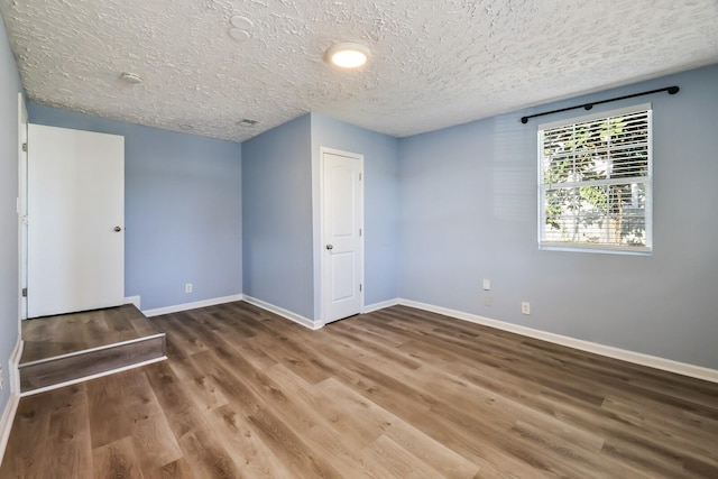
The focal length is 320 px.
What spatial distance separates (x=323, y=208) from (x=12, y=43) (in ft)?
8.69

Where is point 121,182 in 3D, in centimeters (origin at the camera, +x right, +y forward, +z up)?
(-271, 364, 65)

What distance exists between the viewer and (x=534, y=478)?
4.93 ft

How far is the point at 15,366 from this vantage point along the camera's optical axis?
2139 mm

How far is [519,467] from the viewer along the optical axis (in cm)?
158

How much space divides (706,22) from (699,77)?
76 centimetres

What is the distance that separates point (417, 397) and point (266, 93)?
2.90m

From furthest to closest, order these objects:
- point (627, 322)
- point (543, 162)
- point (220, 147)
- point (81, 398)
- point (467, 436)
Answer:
point (220, 147) > point (543, 162) > point (627, 322) > point (81, 398) > point (467, 436)

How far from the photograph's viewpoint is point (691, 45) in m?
2.18

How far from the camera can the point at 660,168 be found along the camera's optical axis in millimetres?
2641

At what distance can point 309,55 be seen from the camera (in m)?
2.31

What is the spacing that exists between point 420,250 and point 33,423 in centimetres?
388

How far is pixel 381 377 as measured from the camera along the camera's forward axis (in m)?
2.49

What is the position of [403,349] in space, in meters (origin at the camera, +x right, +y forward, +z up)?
(0.42, 3.04, -1.05)

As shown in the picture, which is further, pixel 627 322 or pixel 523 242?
pixel 523 242

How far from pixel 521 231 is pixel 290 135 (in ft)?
9.49

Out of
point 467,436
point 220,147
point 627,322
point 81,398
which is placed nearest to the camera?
point 467,436

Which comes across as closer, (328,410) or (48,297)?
(328,410)

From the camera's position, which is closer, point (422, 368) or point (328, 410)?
point (328, 410)

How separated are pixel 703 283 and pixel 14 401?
4.99 metres

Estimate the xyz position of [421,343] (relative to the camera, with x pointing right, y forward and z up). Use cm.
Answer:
(62, 317, -104)

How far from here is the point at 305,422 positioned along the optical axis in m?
1.93

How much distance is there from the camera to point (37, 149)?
3.18 metres
